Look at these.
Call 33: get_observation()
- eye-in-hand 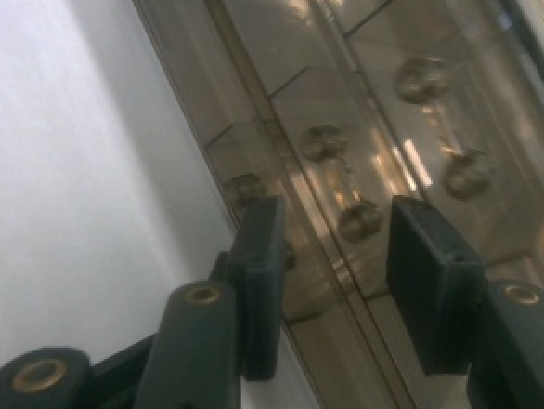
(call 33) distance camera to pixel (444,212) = 9.1 centimetres
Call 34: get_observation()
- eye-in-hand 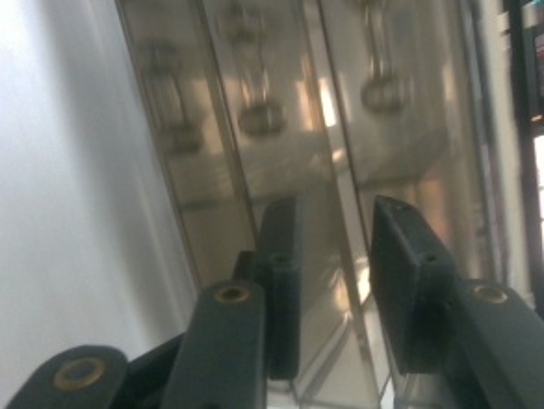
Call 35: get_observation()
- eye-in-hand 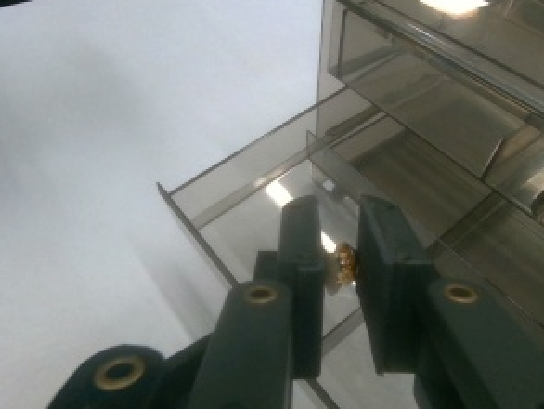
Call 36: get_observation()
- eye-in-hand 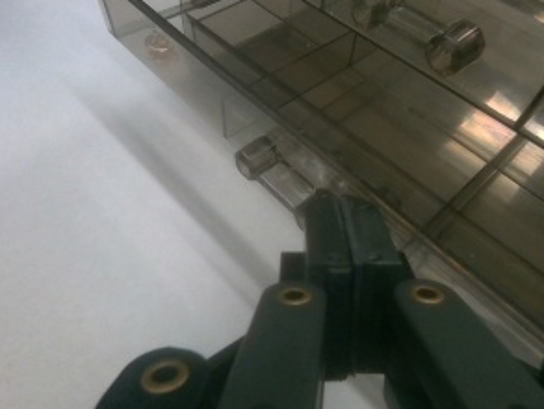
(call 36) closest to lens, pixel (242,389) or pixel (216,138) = pixel (242,389)
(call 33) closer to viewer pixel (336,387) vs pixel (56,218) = pixel (56,218)
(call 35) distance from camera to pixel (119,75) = 30.2 centimetres
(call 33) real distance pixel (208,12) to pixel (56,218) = 8.3 centimetres
